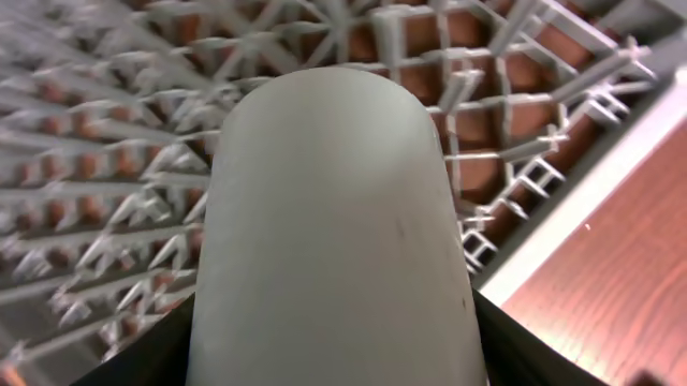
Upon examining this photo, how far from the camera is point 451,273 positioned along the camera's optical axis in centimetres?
7.5

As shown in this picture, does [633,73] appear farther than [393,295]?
Yes

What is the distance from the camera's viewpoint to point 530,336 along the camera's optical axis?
0.235 feet

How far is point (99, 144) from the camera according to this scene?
0.309m

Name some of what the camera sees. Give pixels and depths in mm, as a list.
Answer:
- light-blue cup (334, 236): 67 mm

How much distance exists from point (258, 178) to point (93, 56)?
324 millimetres

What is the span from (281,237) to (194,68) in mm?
273

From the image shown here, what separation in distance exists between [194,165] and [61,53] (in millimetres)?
163

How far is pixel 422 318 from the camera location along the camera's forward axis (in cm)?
6.5

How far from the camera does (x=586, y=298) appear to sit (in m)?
0.251

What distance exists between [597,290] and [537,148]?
0.377ft

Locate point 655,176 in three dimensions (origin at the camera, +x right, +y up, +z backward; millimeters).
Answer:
(223, 10, -244)

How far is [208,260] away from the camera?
78 millimetres

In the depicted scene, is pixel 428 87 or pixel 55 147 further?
pixel 55 147

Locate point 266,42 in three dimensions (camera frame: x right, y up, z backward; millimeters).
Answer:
(-57, 115, -268)

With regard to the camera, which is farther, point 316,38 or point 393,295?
point 316,38

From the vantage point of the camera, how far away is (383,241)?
0.225 ft

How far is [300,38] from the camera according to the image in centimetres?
26.6
